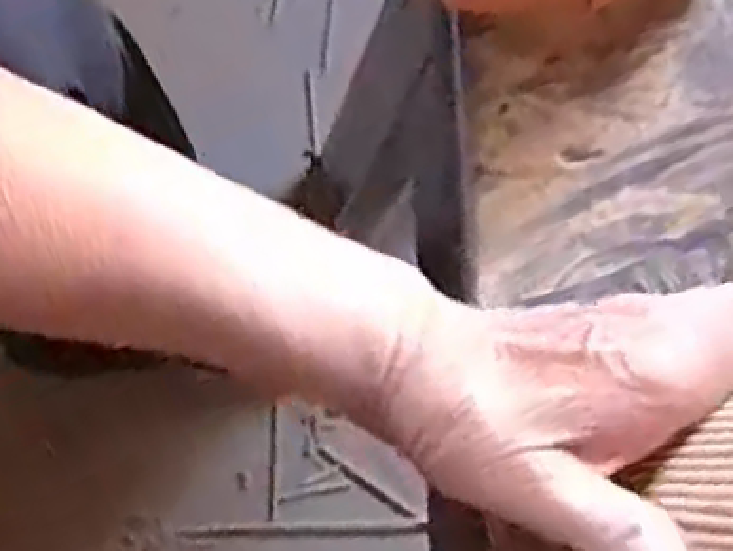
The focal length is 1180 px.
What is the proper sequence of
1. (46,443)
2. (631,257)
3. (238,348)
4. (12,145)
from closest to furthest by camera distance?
(12,145) → (238,348) → (631,257) → (46,443)

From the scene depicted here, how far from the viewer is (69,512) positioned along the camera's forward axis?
0.84 m

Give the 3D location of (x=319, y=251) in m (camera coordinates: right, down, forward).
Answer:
(-0.016, -0.008, 0.396)

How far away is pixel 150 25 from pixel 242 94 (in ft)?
0.30

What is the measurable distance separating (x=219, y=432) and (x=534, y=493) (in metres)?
0.53

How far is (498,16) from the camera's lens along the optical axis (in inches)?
19.15

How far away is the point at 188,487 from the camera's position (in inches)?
33.54

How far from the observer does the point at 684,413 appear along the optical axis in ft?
1.17

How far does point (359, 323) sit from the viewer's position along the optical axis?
0.38 metres

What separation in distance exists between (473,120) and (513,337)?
0.406ft

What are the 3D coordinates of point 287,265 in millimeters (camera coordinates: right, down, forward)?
(-25, -3, 383)

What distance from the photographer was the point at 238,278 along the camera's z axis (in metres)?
0.37

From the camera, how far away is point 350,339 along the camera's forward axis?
15.01 inches

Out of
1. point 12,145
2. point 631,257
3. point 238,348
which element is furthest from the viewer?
point 631,257

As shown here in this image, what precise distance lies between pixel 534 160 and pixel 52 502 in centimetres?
51.4

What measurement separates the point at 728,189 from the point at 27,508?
0.56 metres

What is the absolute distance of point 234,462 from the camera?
0.86 metres

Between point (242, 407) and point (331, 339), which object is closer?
point (331, 339)

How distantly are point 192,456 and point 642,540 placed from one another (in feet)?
1.84

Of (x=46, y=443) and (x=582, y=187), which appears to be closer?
(x=582, y=187)

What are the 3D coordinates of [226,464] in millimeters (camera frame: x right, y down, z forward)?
(-100, 135, 855)

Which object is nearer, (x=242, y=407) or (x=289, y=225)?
(x=289, y=225)

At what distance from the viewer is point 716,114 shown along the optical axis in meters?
0.49
